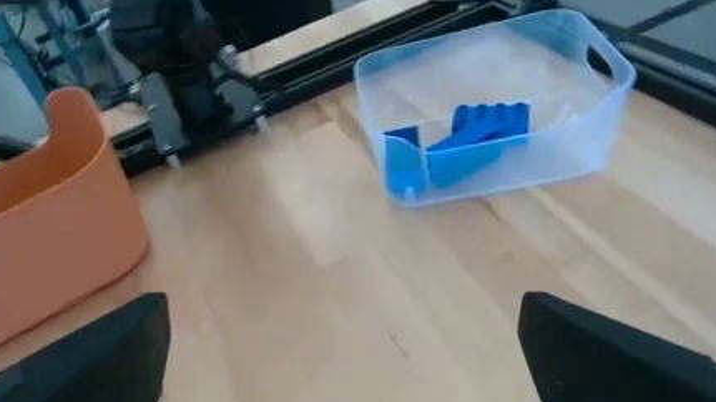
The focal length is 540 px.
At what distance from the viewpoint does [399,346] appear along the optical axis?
14.06 inches

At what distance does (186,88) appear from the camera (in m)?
0.557

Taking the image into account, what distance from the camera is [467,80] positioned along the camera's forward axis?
57.9 cm

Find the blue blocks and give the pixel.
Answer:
[465, 142]

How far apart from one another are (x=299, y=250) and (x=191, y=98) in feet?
0.765

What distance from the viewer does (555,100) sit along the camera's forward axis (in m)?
0.525

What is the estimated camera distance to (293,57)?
2.306 feet

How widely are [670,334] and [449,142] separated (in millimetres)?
211

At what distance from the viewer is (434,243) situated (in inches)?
16.56

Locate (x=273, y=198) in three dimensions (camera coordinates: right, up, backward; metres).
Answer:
(-0.080, 0.002, -0.495)

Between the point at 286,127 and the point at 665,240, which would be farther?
the point at 286,127

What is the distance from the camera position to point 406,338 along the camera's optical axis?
1.183 feet

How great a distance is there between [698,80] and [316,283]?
1.179ft

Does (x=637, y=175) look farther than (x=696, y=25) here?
No

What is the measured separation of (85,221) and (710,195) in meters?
0.456

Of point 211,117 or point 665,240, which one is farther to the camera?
point 211,117

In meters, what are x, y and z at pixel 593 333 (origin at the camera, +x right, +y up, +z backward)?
(0.037, -0.021, -0.089)

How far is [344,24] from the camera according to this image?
2.456 ft
